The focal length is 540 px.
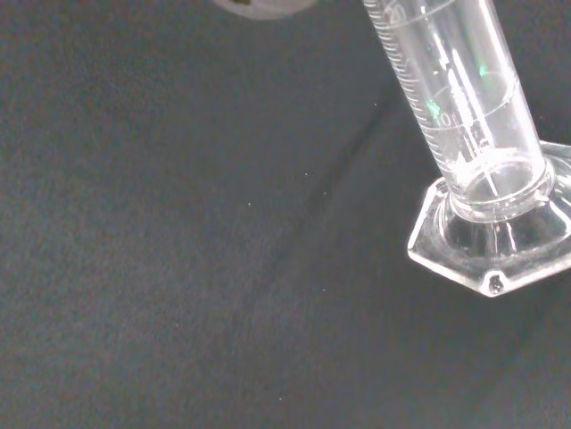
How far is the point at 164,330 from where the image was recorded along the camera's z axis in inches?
11.95

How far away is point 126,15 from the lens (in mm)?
250

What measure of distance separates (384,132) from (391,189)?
36 mm

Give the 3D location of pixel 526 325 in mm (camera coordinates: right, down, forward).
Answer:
(186, 86, 428)

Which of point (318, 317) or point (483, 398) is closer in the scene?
point (318, 317)

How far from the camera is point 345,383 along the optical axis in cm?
37.0

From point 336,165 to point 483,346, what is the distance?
0.653ft

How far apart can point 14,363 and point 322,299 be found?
0.567 feet

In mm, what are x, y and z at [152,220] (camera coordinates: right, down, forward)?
(-70, 3, 283)

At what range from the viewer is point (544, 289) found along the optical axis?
424 mm

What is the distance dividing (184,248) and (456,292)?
0.201 m

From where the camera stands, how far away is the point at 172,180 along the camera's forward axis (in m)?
0.281

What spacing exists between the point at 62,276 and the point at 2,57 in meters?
0.105

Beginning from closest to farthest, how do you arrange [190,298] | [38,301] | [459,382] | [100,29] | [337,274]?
[100,29] < [38,301] < [190,298] < [337,274] < [459,382]

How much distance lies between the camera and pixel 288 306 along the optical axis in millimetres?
333

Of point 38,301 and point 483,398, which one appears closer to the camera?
point 38,301

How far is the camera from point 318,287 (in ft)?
1.109

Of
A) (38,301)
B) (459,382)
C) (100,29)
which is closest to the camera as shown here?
(100,29)

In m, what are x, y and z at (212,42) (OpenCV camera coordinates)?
(-0.037, -0.085, 0.269)

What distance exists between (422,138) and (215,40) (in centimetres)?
14.2

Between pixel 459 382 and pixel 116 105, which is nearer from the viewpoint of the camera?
pixel 116 105

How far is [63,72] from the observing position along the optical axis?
0.247 metres

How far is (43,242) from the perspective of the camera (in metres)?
0.264
